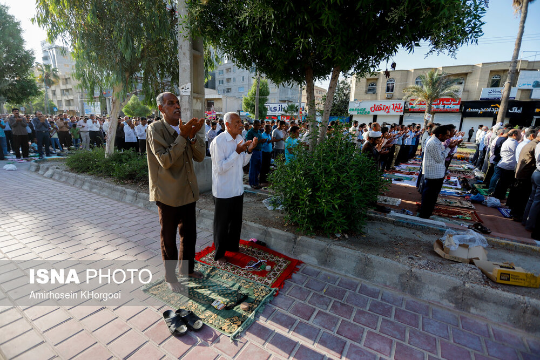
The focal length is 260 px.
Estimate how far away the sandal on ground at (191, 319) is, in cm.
255.5
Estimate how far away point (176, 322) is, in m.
2.49
